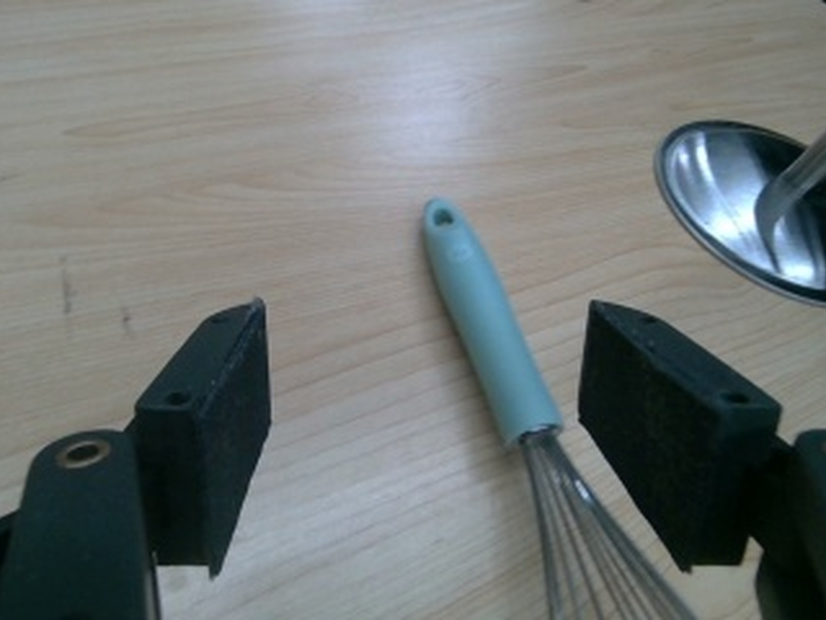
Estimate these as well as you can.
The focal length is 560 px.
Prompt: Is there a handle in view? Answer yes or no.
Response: yes

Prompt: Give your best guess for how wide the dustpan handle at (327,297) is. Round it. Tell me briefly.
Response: I can't find the dustpan handle in this picture.

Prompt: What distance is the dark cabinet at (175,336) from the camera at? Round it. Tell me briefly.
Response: This photo doesn't show any dark cabinet.

